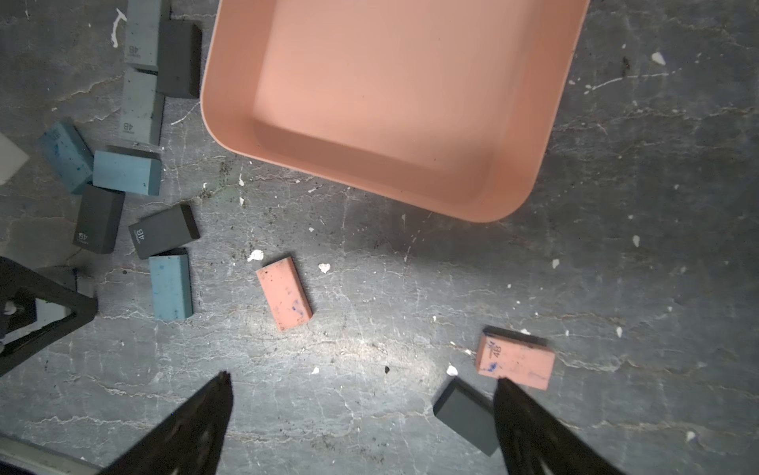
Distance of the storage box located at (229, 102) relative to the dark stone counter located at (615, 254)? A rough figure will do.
0.26 meters
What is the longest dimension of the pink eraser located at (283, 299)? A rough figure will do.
0.04 meters
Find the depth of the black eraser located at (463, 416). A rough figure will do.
0.18 meters
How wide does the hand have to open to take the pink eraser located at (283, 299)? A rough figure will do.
0.03 meters
